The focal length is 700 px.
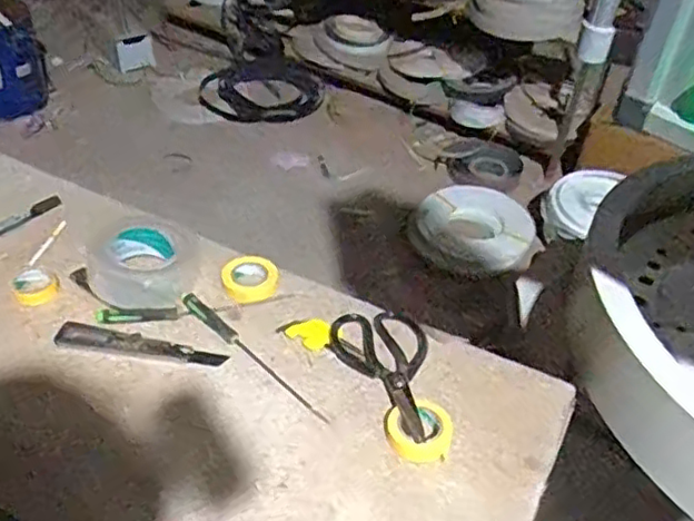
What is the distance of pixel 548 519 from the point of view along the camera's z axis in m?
1.66

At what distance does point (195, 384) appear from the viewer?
28.56 inches

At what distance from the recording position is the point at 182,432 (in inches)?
26.92

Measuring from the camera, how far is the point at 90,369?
740mm

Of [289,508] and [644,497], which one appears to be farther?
[644,497]

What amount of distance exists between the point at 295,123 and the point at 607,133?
3.868 ft

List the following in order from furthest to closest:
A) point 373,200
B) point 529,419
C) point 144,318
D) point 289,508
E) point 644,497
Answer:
point 373,200 → point 644,497 → point 144,318 → point 529,419 → point 289,508

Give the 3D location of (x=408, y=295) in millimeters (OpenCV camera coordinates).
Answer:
(210, 119, 2386)

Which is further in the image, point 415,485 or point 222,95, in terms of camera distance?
point 222,95

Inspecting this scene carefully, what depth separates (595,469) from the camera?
1649 mm

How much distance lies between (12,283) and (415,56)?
226.9cm

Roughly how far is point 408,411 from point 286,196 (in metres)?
2.03

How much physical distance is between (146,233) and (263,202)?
1.82m

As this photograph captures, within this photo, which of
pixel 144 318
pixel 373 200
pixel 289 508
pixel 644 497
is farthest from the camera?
pixel 373 200

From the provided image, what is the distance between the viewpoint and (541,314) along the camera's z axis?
912mm

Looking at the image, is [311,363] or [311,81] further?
[311,81]

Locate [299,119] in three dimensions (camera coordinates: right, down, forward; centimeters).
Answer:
(-19.0, -56.5, 281.4)

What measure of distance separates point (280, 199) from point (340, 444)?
2043 mm

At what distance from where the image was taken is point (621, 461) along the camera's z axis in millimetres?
1649

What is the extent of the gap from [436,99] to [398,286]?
911 millimetres

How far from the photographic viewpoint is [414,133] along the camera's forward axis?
9.383ft

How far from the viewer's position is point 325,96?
2.87 m

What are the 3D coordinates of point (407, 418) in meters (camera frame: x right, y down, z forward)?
(0.060, 0.155, 0.691)
